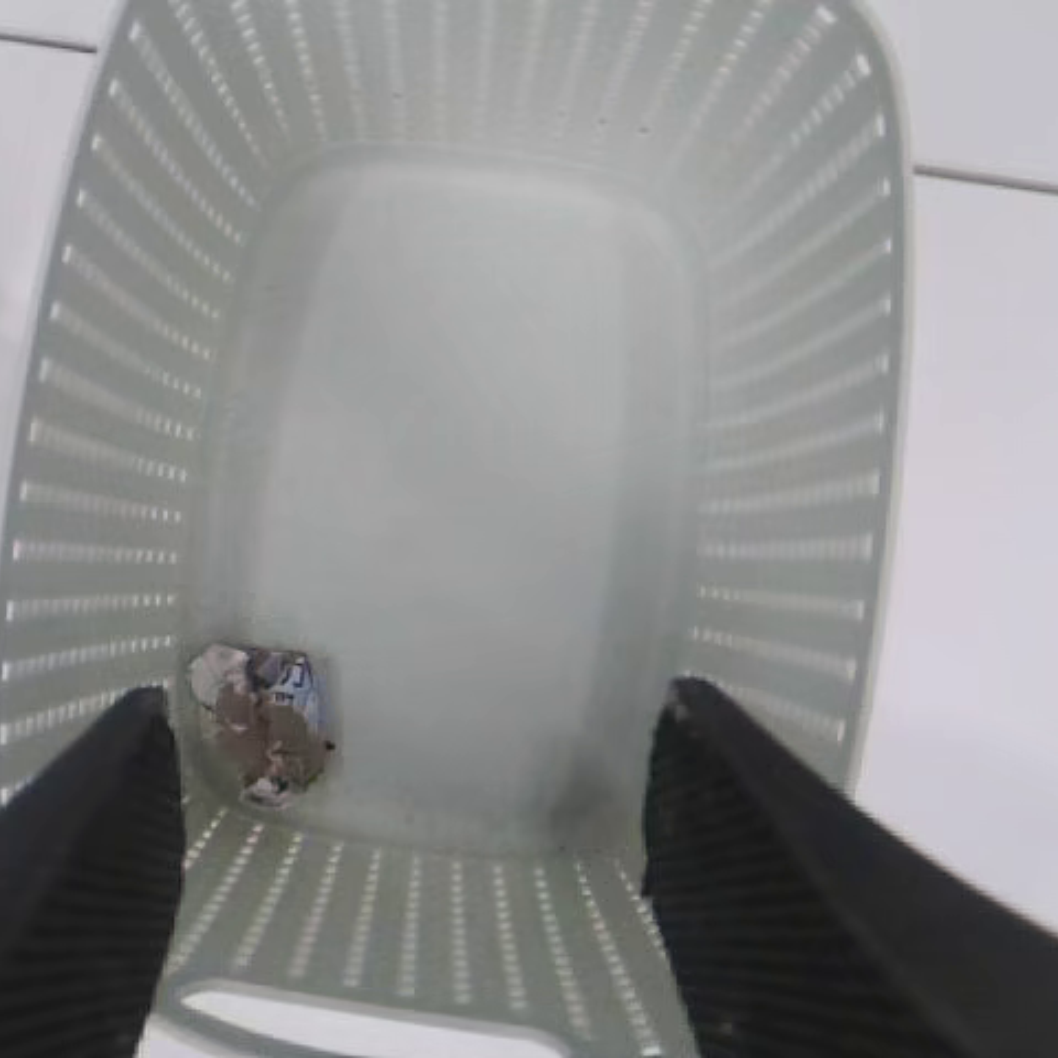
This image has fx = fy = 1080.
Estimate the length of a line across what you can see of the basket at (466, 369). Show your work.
Actual span ~ 15.9 cm
Edge pixels: (8, 510), (887, 537)
Span in the image = sqrt((887 - 8)**2 + (537 - 510)**2) = 879 px
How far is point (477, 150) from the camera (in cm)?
28.3
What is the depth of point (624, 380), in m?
0.28
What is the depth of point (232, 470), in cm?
28.4
